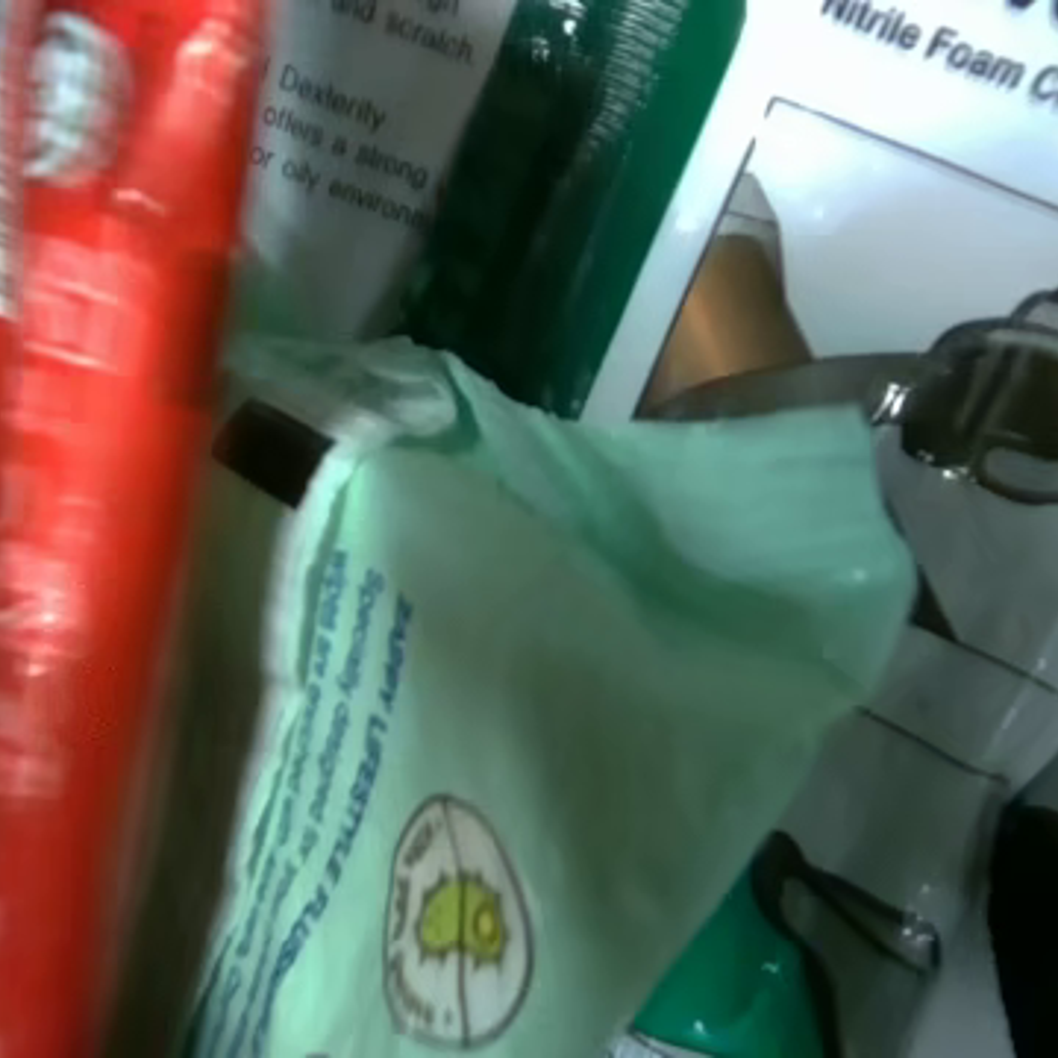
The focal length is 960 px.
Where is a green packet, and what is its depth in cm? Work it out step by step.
Location: (589, 612)
Opposite edges: (266, 697), (817, 739)
Span in the image = √((817 - 266)² + (739 - 697)²) = 553 px
Real span ≈ 4.1 cm
Distance from the camera = focal length × real span / span in the image = 960 × 4.1 / 553 = 7.1 cm
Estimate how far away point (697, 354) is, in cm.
8.6
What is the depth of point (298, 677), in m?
0.07
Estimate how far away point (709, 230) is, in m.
0.09
